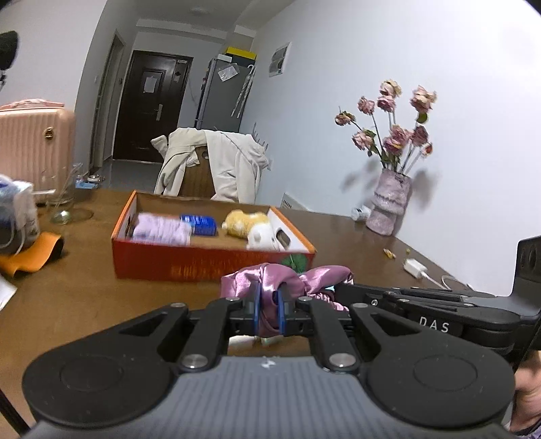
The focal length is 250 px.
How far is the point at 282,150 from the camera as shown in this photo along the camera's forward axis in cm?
190.0

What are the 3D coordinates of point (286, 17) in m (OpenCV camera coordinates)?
(0.185, -2.224, 2.006)

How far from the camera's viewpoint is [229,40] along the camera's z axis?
310.9cm

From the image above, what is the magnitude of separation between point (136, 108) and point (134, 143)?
2.102 feet

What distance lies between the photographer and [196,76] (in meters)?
3.85

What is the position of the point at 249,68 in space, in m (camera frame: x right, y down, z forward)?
(-0.253, -1.941, 2.680)

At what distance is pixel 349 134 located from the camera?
1.21 meters

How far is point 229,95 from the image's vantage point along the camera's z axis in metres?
2.77

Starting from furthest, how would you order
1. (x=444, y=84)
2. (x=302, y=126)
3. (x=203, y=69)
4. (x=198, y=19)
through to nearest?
(x=203, y=69) → (x=198, y=19) → (x=302, y=126) → (x=444, y=84)

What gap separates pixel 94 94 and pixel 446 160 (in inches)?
137.45

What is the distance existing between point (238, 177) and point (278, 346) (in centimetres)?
104.2

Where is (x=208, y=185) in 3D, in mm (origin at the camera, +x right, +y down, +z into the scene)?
(-307, -202, 1229)

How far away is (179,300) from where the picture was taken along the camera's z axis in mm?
328

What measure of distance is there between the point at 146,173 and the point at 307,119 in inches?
115.30

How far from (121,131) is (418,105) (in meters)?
4.65

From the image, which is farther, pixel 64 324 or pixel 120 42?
pixel 120 42

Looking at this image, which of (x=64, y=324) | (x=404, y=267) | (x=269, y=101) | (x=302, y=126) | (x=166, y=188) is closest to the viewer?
(x=64, y=324)

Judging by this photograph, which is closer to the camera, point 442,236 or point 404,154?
point 442,236

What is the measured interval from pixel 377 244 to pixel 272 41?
2.68 meters

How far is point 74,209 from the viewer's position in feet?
1.54

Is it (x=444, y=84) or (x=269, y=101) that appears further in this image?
(x=269, y=101)

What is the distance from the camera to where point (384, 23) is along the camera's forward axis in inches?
35.21

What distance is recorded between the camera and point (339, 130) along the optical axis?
127.7 centimetres
